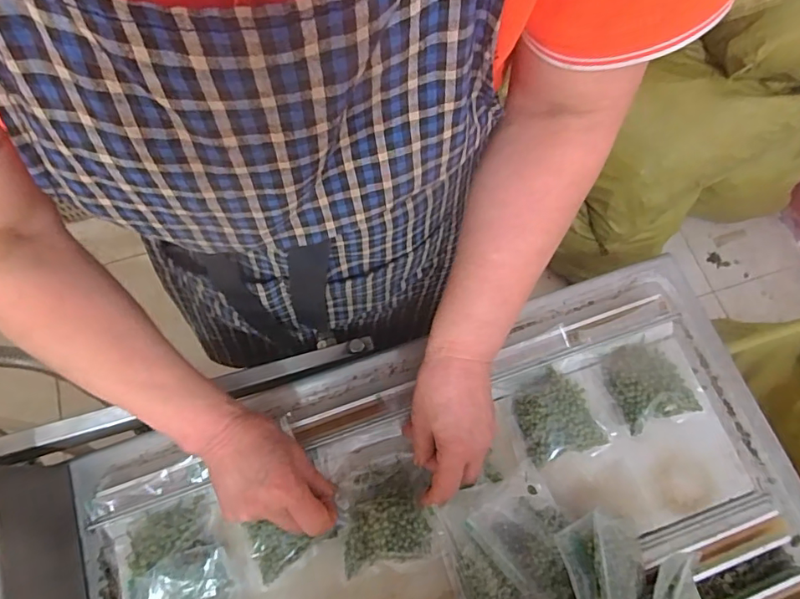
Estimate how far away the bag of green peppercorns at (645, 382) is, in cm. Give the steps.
Edges: (624, 345), (666, 417)
Actual size: about 8.5 cm
Apparent size = sqrt((666 - 624)^2 + (417 - 345)^2) = 83 px
Focal length: about 480 px
Depth = focal length * actual size / apparent size = 480 * 8.5 / 83 = 49.2 cm
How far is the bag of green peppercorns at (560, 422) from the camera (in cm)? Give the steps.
Edges: (548, 366), (577, 450)
Actual size: about 8.7 cm
Apparent size = sqrt((577 - 548)^2 + (450 - 366)^2) = 89 px
Depth = focal length * actual size / apparent size = 480 * 8.7 / 89 = 46.9 cm
